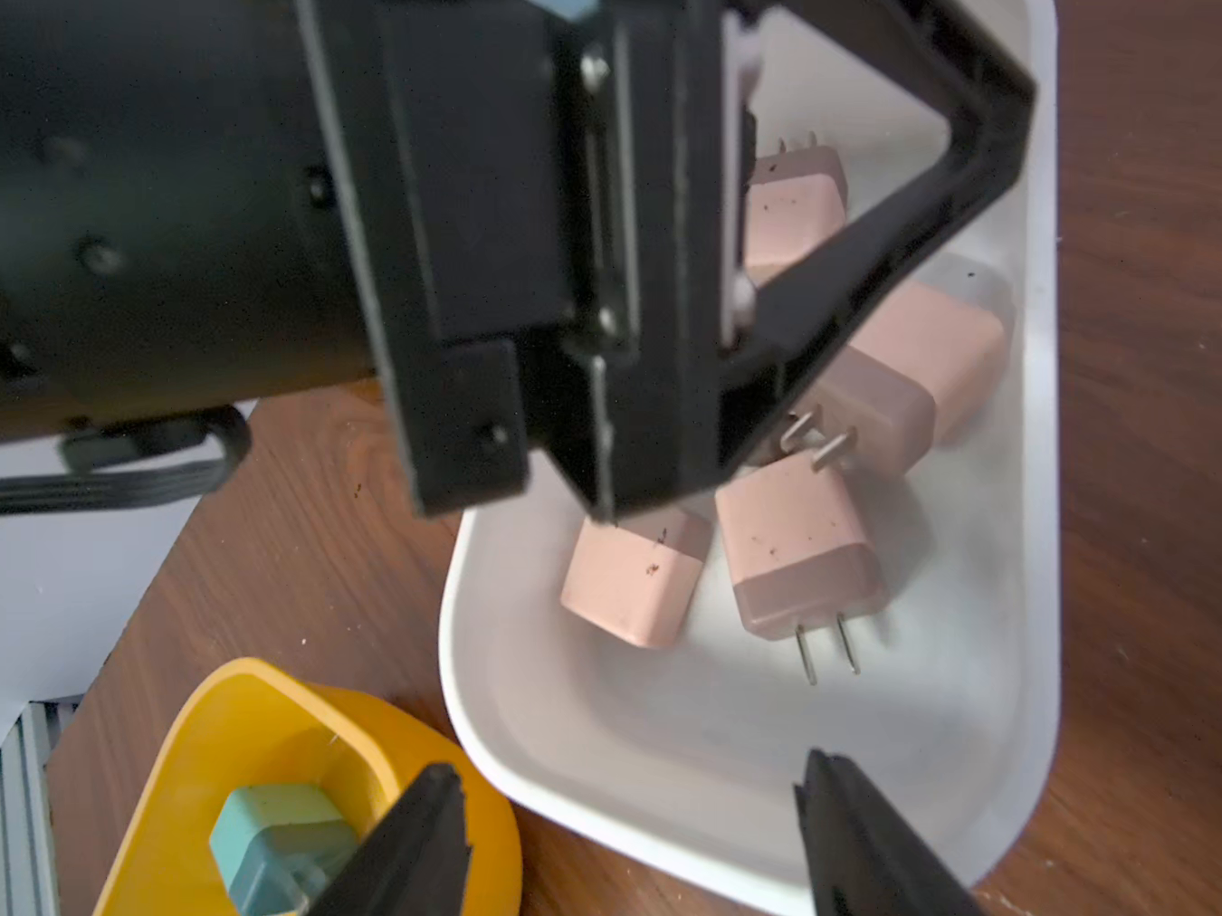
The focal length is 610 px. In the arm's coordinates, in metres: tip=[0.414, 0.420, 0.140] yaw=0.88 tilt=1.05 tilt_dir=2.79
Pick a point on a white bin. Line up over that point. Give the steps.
White bin: pixel (751, 882)
Spot straight below the gripper: (814, 802)
Error right in the picture ≈ 0.002 m
Error up in the picture ≈ -0.014 m
Picture right, in the arm's axes = (cos(yaw), sin(yaw)) = (cos(0.88), sin(0.88)) = (0.637, 0.771)
Picture up, in the arm's axes = (-sin(yaw), cos(yaw)) = (-0.771, 0.637)
Move = error right · picture right + error up · picture up = 0.002 · (0.637, 0.771) + (-0.014) · (-0.771, 0.637) = (0.012, -0.007) m
Goal = tip + move = (0.414, 0.420) + (0.012, -0.007) = (0.426, 0.413) m
Length of the move = √(0.012² + (-0.007)²) = 0.014 m
Lined up before the move (within 0.02 m)? 0.014 < 0.02, so yes
